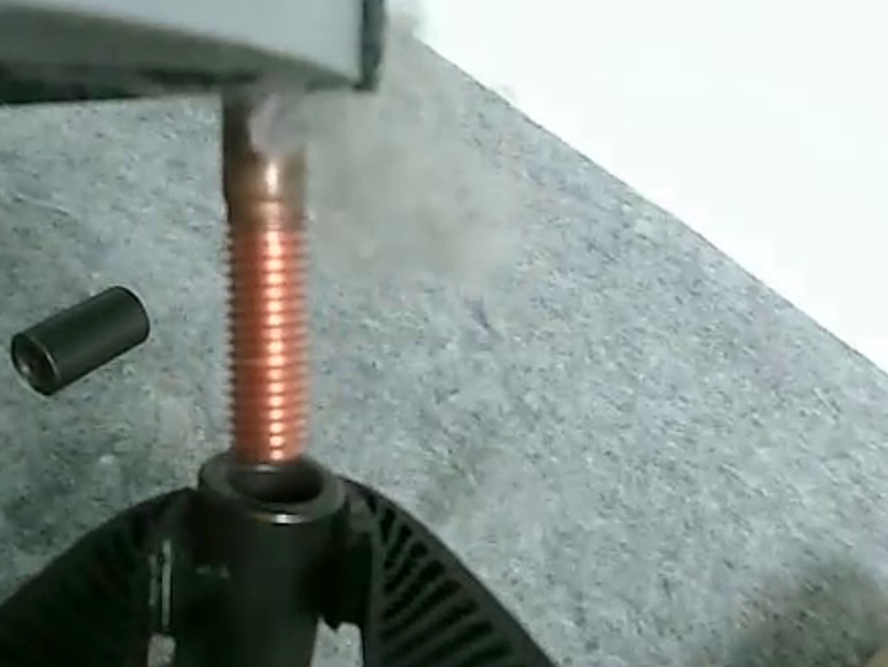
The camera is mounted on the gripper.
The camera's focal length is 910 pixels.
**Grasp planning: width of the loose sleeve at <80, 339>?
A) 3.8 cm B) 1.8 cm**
B) 1.8 cm

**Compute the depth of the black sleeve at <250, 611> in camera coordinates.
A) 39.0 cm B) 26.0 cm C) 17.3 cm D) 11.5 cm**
D) 11.5 cm

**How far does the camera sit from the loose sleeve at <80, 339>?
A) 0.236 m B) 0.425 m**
A) 0.236 m

